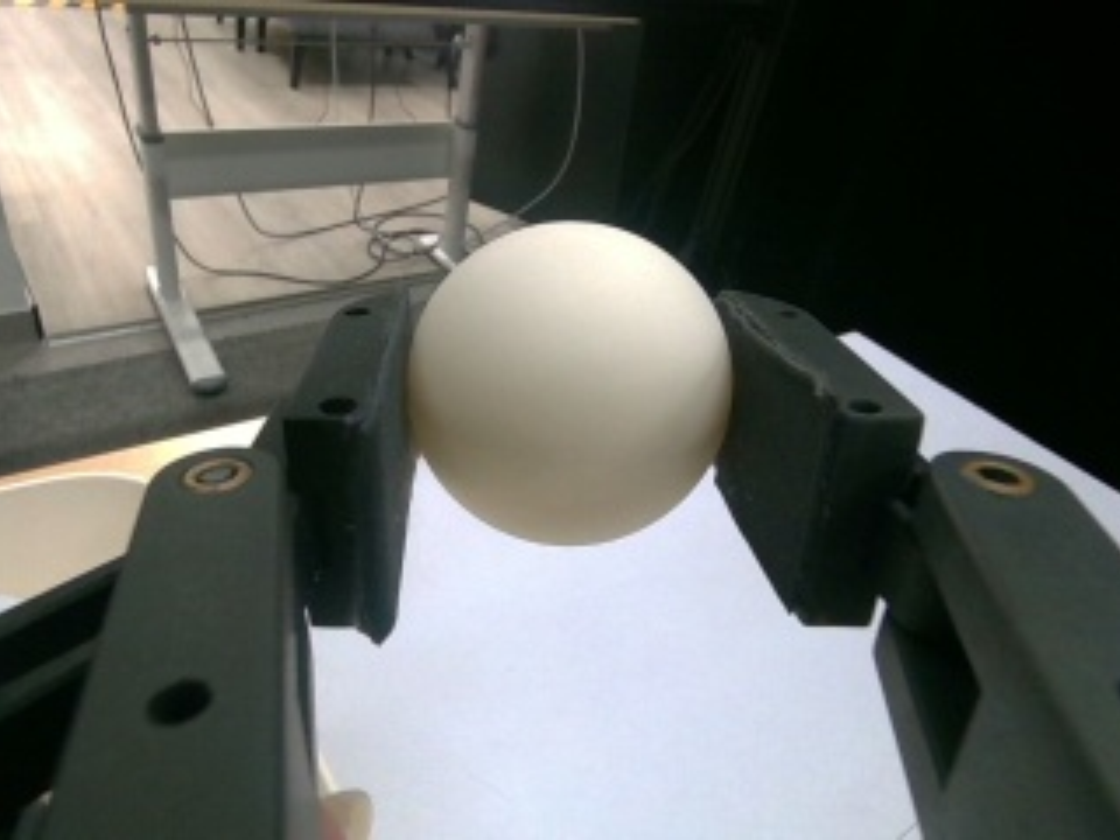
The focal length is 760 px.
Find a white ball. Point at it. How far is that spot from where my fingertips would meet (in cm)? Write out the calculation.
Where the fingertips would meet: at (547, 387), depth ≈ 10.8 cm
White ball: at (568, 376), depth ≈ 10.0 cm
Ahead = object depth - fingertip depth = 10.0 - 10.8 = -0.8 cm
Right of the fingertips ≈ 0.2 cm
Down from the fingertips ≈ -0.1 cm
Distance = sqrt(ahead^2 + right^2 + down^2) = sqrt((-0.8)^2 + 0.2^2 + (-0.1)^2) = 0.8 cm
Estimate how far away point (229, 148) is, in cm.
174.9
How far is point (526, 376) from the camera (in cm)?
10.0
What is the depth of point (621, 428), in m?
0.101
